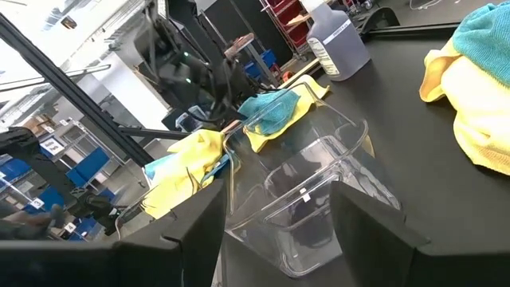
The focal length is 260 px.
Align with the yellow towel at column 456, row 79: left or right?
right
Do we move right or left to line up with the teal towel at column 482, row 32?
right
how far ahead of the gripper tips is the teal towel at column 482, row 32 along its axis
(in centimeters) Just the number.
22.3
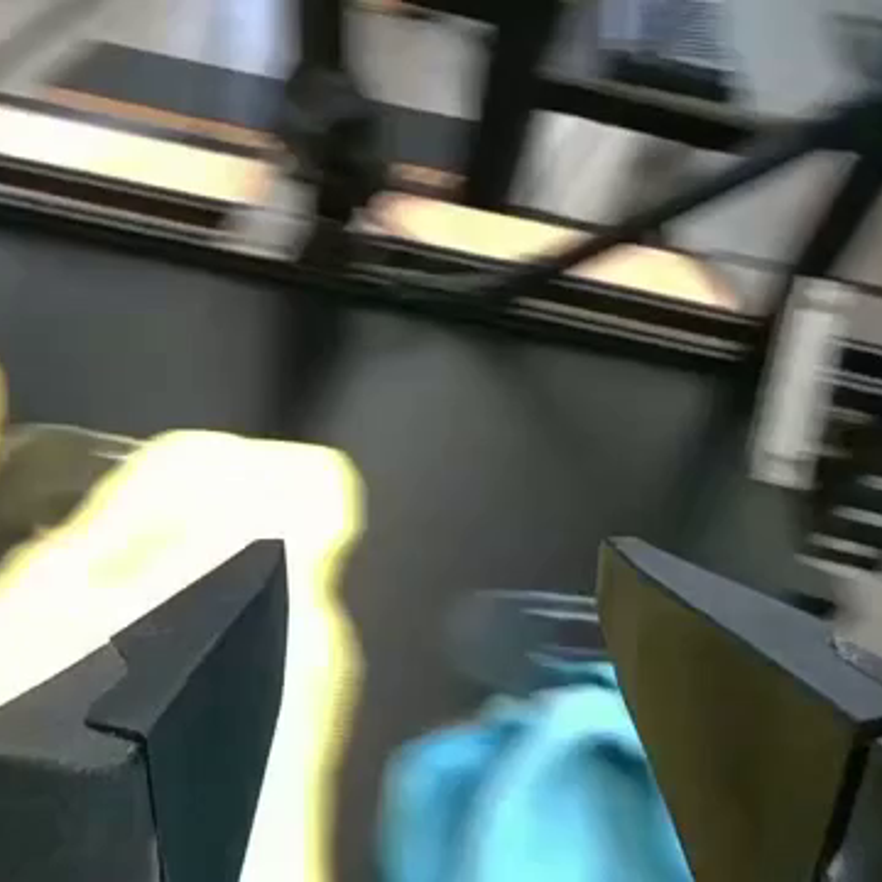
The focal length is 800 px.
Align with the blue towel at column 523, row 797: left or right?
right
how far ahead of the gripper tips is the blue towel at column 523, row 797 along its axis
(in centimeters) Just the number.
10.9
